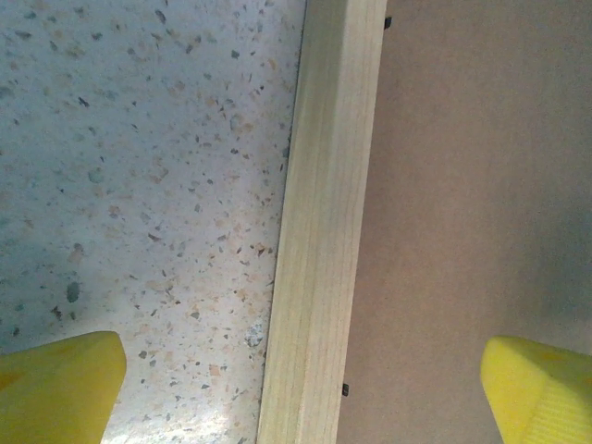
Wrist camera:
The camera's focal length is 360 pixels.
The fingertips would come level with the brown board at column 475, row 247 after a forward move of 11.4 centimeters.
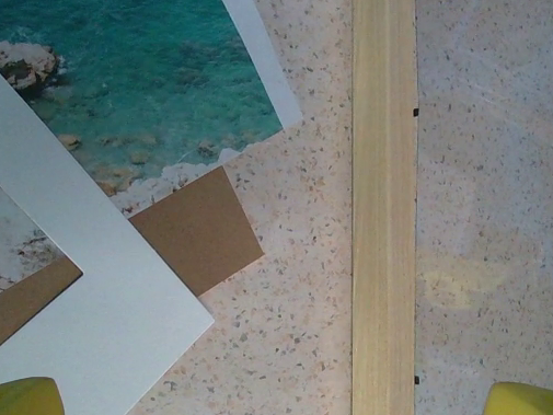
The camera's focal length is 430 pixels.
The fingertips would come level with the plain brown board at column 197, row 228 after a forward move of 9.6 centimeters.
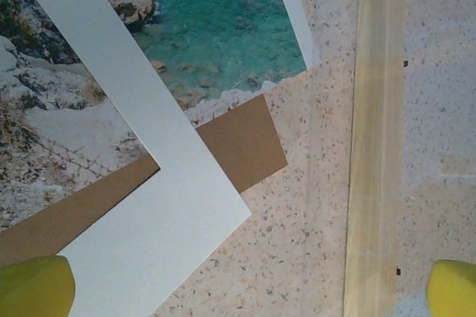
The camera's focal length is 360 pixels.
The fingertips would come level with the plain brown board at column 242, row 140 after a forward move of 10.6 centimeters.
